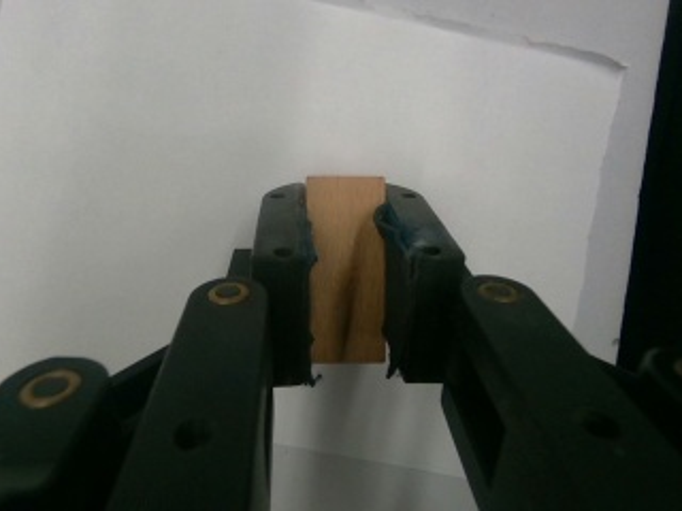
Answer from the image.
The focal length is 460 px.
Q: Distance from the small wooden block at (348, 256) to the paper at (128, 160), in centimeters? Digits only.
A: 5.6
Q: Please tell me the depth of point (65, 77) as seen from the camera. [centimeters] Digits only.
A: 10.4
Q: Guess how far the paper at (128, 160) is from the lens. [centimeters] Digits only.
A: 10.5
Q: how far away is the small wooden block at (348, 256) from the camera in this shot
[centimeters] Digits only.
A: 9.9
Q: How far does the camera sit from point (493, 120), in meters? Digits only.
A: 0.114
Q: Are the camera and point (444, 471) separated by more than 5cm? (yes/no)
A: Yes.
